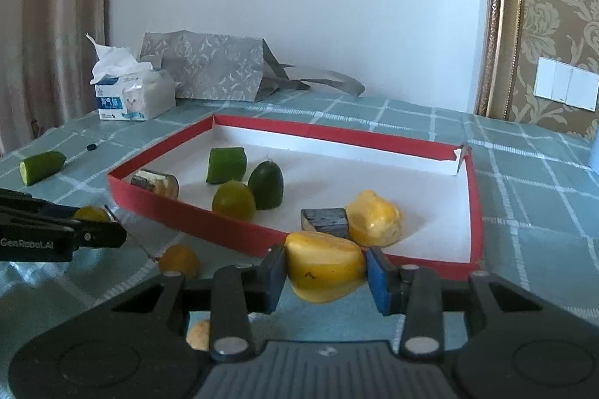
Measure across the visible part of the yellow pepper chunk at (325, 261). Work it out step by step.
Real span ≈ 2.9 cm
Endpoints: (322, 233), (330, 301)
Apparent span = sqrt((330 - 322)^2 + (301 - 233)^2) = 68 px
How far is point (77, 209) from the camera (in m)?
0.198
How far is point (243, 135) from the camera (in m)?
0.406
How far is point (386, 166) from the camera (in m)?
0.358
